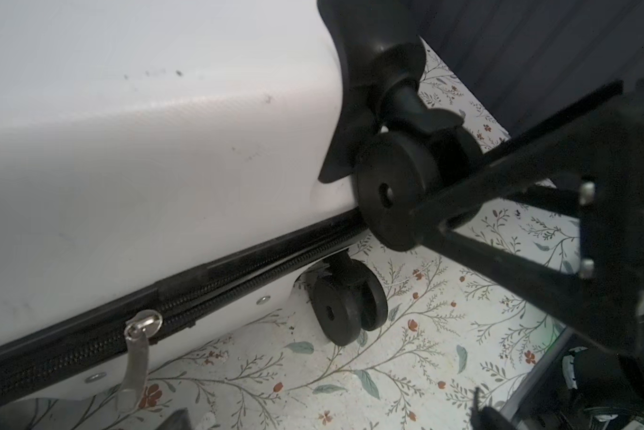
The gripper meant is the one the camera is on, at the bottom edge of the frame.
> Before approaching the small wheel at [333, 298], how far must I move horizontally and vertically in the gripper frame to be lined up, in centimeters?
0.3 cm right, then 6.6 cm down
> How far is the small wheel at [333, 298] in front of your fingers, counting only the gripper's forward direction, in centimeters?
15.4 cm
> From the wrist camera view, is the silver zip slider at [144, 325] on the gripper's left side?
Yes
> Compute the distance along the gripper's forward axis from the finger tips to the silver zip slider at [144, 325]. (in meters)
0.051 m
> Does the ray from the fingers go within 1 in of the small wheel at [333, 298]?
No
